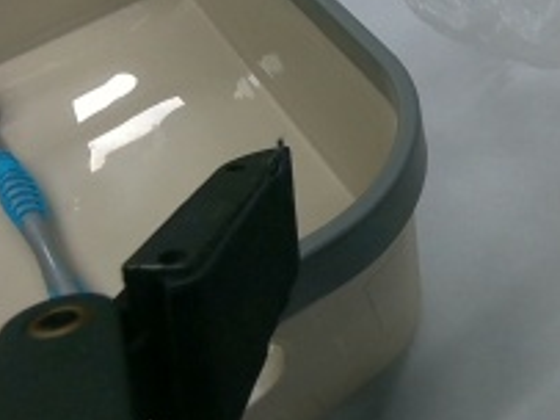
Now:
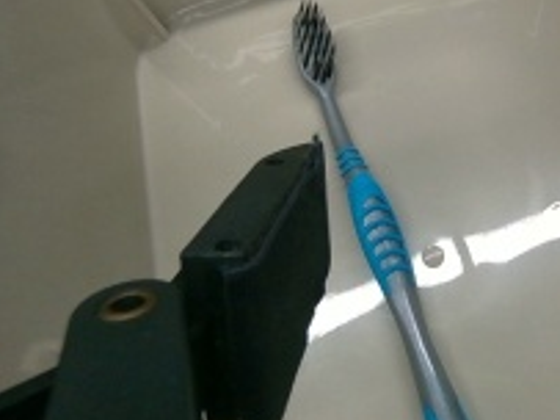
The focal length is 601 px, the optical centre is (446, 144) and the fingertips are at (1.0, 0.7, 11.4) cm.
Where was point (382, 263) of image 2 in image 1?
[17, 209]
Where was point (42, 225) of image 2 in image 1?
out of view
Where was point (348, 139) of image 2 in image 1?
[1, 146]
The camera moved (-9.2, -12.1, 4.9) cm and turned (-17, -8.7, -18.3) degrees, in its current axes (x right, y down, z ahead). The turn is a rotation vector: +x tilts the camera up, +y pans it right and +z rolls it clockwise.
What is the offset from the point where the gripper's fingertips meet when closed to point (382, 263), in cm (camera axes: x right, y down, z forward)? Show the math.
Same point in image 1: (17, 209)
Lens distortion: small
With the camera's turn undone = (17, 209) rotated by (17, 8.7, 18.3) degrees = (155, -85)
Parallax in y = -85 − 263 = -348 px
Pixels from centre = -85 − 144 = -229 px
Depth = (focal length × move down − pixels from centre × move ahead) ÷ parallax = (601 × (-12.1) − (-229) × 4.9) ÷ (-348) = (-7272.1 − (-1122.1)) ÷ (-348) = -6150 ÷ (-348) = 17.7 cm
Right of the camera = (x − centre x) × depth ÷ focal length = (382 − 446) × 17.7 ÷ 601 = -1.9 cm
Down from the camera = (y − centre y) × depth ÷ focal length = (263 − 144) × 17.7 ÷ 601 = 3.5 cm
From the fingertips = (right, down, depth) − fingertips = (-1.9, 3.5, 17.7) − (1.0, 0.7, 11.4) = (-2.9, 2.8, 6.3) cm
Between the fingers? no
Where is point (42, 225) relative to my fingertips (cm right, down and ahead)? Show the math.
Same point in image 1: out of view, so can't triangulate
Depth by eye ≈ 15.0 cm
Right of the camera = (x − centre x) × depth ÷ focal length = (42 − 446) × 15.0 ÷ 601 = -10.1 cm
Down from the camera = (y − centre y) × depth ÷ focal length = (225 − 144) × 15.0 ÷ 601 = 2.0 cm
From the fingertips = (right, down, depth) − fingertips = (-10.1, 2.0, 15.0) − (1.0, 0.7, 11.4) = (-11.1, 1.3, 3.6) cm
Between the fingers? no
